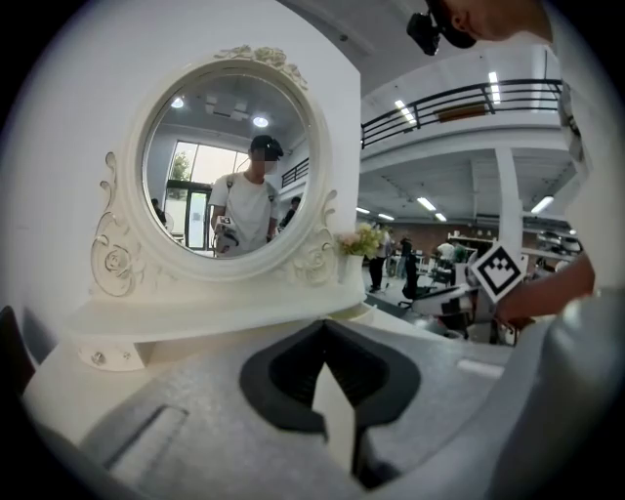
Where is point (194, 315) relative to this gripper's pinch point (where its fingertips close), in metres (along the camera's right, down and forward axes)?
(-0.285, 0.098, 0.148)

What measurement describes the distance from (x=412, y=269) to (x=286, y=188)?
10.344ft

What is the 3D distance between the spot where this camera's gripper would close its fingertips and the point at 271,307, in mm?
305

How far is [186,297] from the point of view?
0.29m

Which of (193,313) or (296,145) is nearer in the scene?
(193,313)

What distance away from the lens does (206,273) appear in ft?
1.01

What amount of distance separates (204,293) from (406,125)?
3838 millimetres

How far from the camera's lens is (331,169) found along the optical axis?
1.651ft

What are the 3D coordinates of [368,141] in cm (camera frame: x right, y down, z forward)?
(117.3, -249.7, 286.9)

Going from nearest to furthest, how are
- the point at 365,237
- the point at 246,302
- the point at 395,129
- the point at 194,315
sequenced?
the point at 194,315 → the point at 246,302 → the point at 365,237 → the point at 395,129

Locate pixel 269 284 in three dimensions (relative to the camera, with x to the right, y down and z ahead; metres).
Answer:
(-0.145, 0.107, 0.418)

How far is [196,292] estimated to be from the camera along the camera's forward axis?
302 millimetres

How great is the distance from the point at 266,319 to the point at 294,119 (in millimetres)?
615

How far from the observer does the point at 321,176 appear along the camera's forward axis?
0.45 meters

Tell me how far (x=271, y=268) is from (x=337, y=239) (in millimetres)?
263

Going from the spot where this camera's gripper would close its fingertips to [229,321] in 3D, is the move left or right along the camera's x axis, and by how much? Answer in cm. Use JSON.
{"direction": "left", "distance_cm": 19.9}

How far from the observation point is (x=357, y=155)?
1.964 feet

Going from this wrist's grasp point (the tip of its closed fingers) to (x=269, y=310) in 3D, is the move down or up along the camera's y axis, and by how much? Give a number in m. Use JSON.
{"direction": "down", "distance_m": 0.103}

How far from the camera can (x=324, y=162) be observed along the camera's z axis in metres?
0.46

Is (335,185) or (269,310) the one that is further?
(335,185)

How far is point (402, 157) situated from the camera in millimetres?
2171

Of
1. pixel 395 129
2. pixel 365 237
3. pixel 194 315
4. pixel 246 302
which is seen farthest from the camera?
pixel 395 129

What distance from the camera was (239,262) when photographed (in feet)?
1.16

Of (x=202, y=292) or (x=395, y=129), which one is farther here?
(x=395, y=129)

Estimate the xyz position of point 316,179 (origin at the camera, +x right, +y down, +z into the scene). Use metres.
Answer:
(-0.003, -0.224, 0.446)

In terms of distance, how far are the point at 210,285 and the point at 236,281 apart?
6.8 cm

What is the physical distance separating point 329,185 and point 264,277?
0.38 meters
